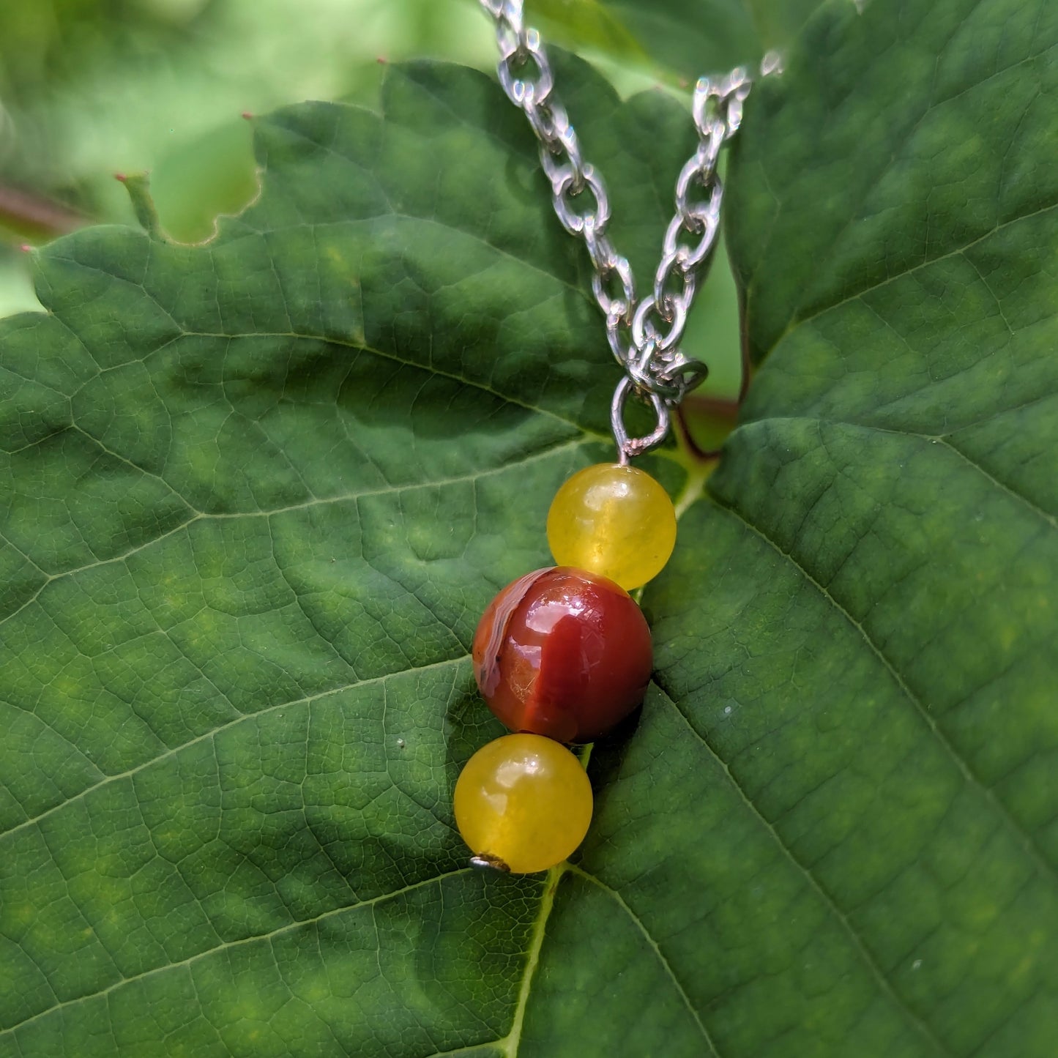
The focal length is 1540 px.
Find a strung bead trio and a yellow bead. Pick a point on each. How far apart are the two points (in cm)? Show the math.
Strung bead trio: pixel (562, 667), depth ~ 7.0 cm
Yellow bead: pixel (523, 803), depth ~ 6.8 cm
Offset across the image ~ 0.6 cm
Depth offset = 7.0 - 6.8 = 0.2 cm
Straight-line distance = sqrt(offset across the image**2 + depth offset**2) = sqrt(0.6**2 + 0.2**2) = 0.6 cm
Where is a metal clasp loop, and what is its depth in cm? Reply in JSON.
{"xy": [622, 430], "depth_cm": 7.8}
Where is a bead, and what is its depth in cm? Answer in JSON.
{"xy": [563, 655], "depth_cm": 7.0}
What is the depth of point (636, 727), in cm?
7.2
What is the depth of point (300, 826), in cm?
7.1
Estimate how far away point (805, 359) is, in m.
0.077
